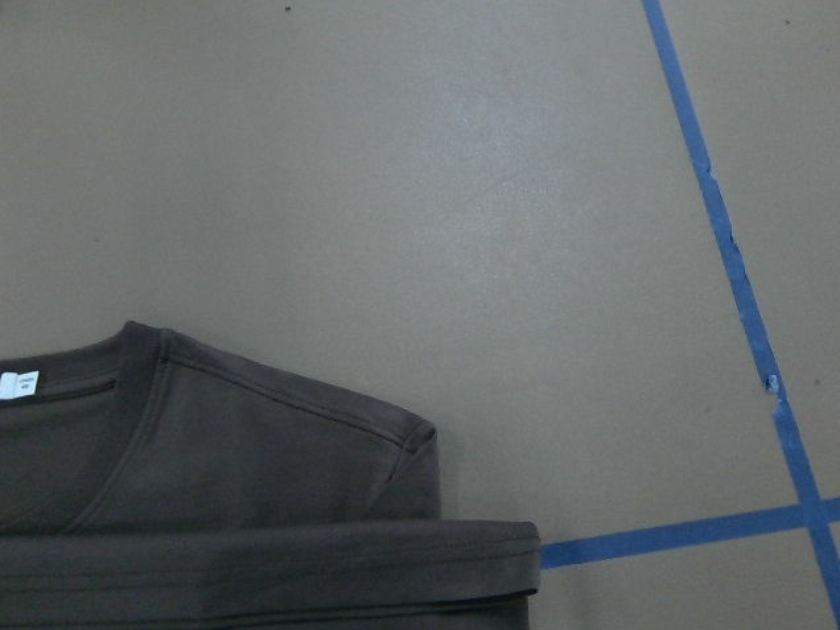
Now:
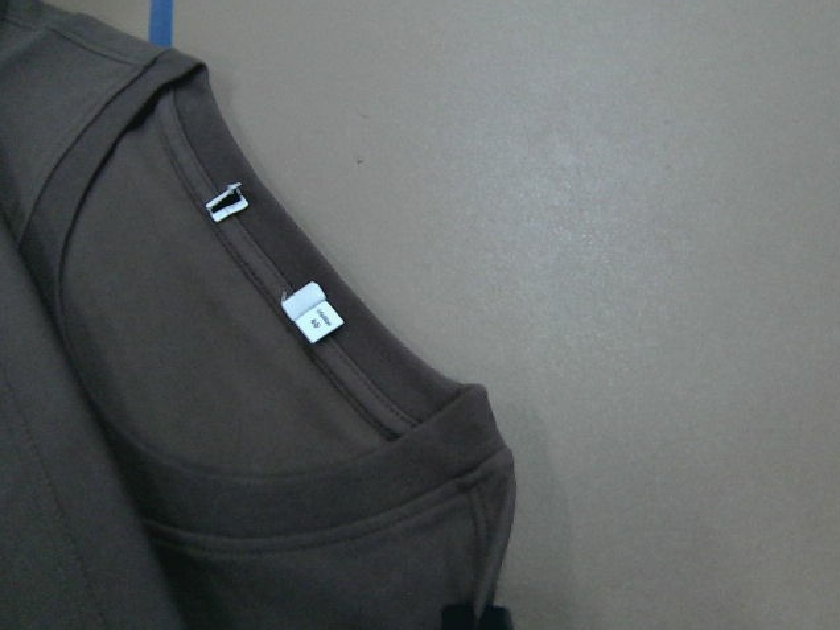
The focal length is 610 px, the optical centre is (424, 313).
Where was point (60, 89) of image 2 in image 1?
out of view
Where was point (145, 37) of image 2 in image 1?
out of view
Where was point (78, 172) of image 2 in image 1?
out of view
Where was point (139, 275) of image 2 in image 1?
out of view
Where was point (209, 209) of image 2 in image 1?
out of view
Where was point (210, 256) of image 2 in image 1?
out of view
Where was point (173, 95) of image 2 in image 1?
out of view
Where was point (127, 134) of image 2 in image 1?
out of view
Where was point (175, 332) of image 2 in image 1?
out of view
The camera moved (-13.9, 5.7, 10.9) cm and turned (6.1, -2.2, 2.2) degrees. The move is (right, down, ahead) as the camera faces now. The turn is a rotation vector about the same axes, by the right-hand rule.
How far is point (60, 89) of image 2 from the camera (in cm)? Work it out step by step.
In image 1: out of view, so can't triangulate
Depth: about 24.8 cm
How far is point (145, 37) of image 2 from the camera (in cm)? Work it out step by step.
In image 1: out of view, so can't triangulate
Depth: about 25.8 cm
